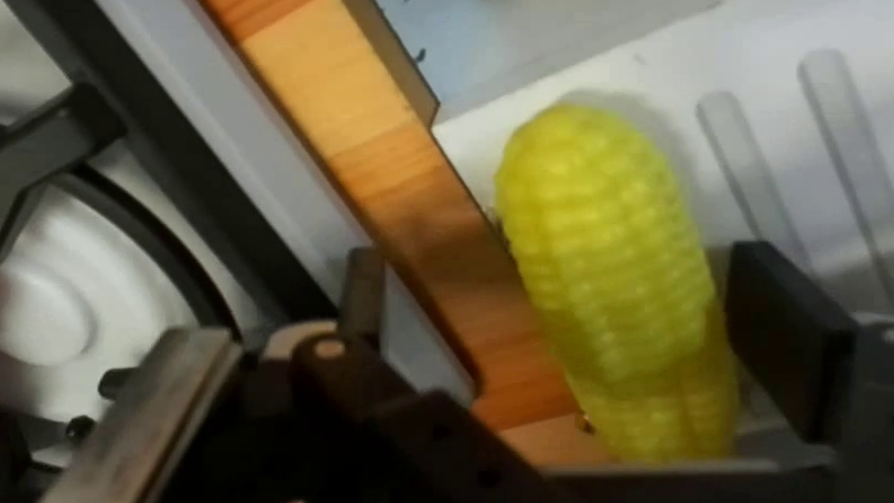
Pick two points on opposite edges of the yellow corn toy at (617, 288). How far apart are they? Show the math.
Actual span ≈ 3.4 cm
Opposite edges: (540, 321), (706, 252)
Span in pixels = √((706 - 540)² + (321 - 252)²) = 180 px
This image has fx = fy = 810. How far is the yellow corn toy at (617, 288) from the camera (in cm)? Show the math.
Depth = focal length × actual span / span in pixels = 810 × 3.4 / 180 = 15.3 cm
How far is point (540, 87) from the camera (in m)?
0.155
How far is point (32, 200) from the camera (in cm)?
15.2
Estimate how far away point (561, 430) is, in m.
0.202
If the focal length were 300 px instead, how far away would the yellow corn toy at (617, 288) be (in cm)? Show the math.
Depth = focal length × actual span / span in pixels = 300 × 3.4 / 180 = 5.7 cm
